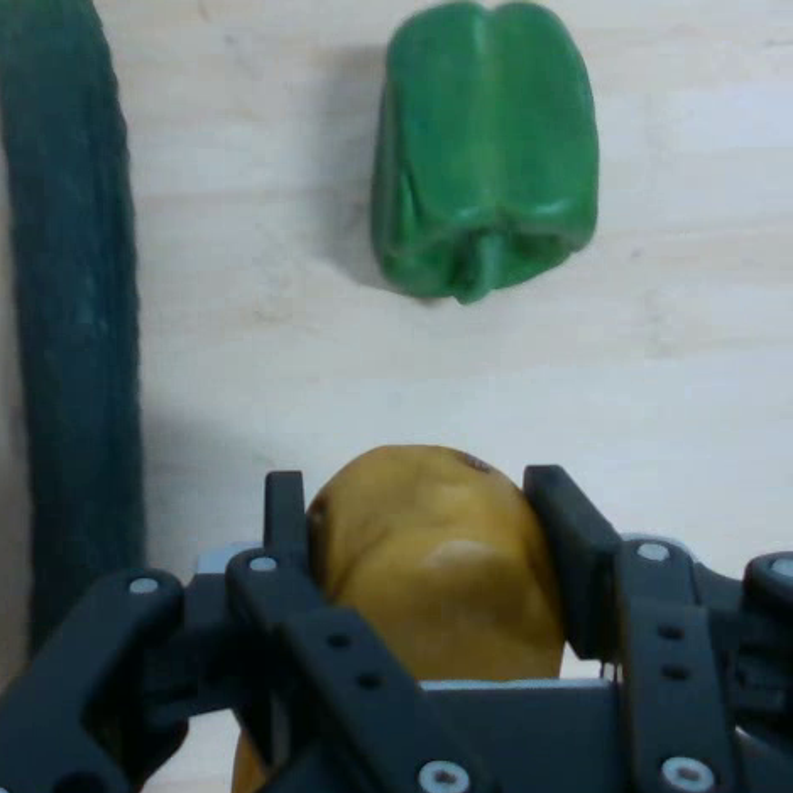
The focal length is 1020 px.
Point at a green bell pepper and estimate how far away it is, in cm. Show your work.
Pixel: (486, 149)
Edge pixels: (375, 149), (598, 155)
Apparent size = sqrt((598 - 375)^2 + (155 - 149)^2) = 223 px
Physical size ≈ 6.4 cm
Distance = focal length * physical size / apparent size = 1020 * 6.4 / 223 = 29.3 cm
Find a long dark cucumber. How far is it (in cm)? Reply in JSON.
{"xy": [70, 339], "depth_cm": 29.6}
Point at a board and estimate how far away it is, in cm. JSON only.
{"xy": [271, 339], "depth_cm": 33.6}
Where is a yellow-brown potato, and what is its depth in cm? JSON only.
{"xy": [428, 560], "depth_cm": 16.0}
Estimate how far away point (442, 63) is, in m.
0.29
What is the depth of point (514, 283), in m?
0.33
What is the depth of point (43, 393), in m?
0.30
